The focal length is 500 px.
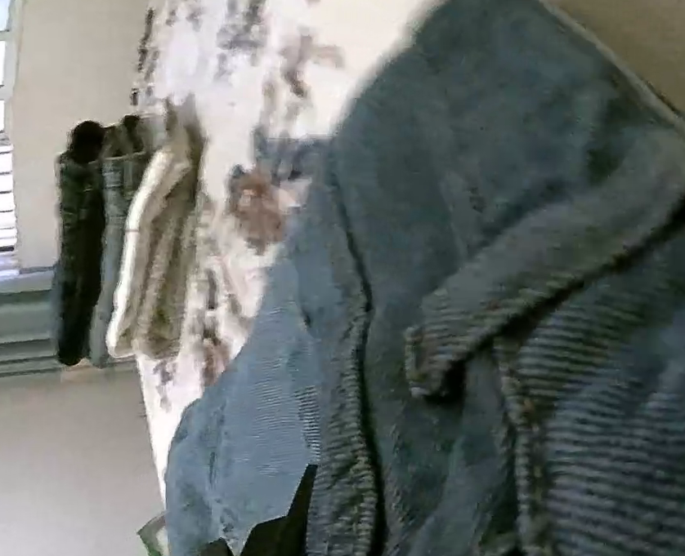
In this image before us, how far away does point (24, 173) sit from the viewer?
168.4 centimetres

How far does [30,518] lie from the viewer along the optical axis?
5.560 feet

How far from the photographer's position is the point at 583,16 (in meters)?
0.128

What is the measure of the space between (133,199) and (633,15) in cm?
53.0

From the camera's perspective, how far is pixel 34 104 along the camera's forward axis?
1535 mm

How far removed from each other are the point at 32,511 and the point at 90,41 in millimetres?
1874

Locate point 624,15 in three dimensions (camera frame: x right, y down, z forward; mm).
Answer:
(77, -81, 116)

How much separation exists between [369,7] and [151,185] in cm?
36.4

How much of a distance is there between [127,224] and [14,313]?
5.999 feet

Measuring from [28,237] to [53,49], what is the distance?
31.97 inches

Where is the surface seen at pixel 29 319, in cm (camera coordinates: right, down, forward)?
(-142.6, 12.9, 195.4)

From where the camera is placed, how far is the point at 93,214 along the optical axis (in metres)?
0.644

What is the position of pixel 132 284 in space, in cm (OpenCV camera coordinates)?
(-25.7, 0.1, 58.0)

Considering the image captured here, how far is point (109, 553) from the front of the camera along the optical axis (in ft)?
5.626

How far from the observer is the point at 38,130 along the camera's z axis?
63.06 inches

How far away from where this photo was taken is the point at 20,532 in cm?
162.4

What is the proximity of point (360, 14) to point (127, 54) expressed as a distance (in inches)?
65.77

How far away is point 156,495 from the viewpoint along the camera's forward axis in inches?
78.88
